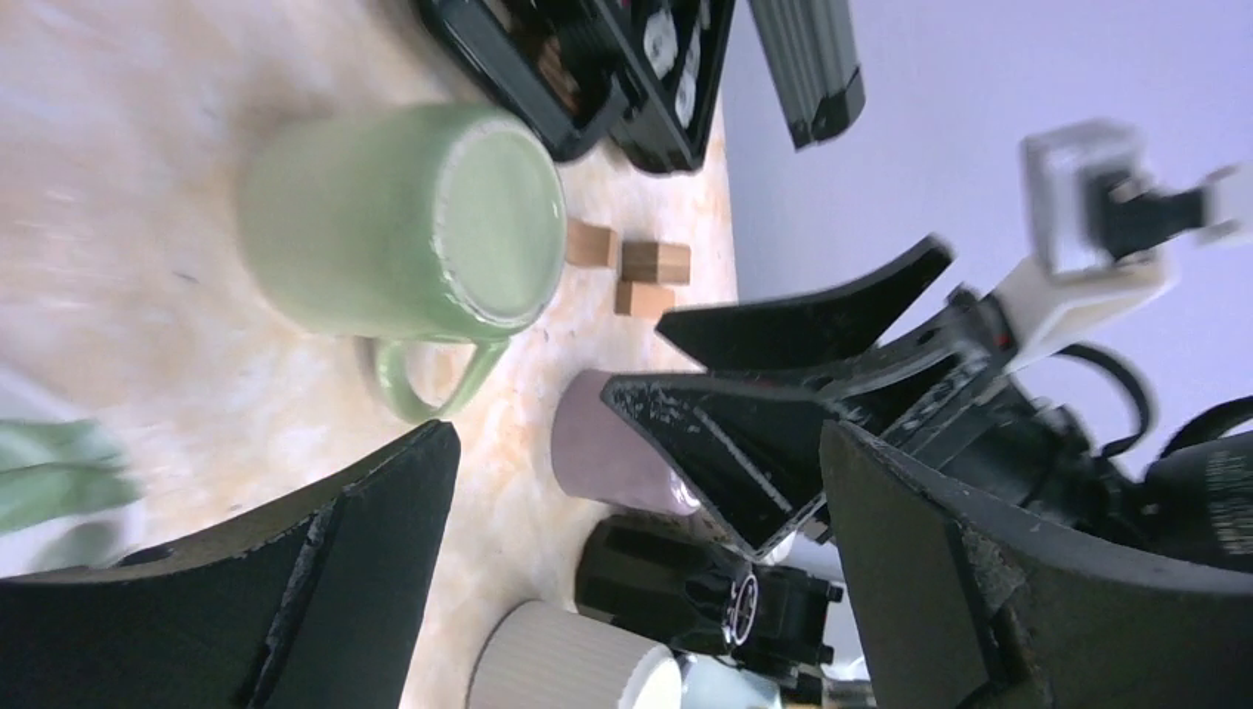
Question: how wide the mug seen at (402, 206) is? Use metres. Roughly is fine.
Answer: 0.11 m

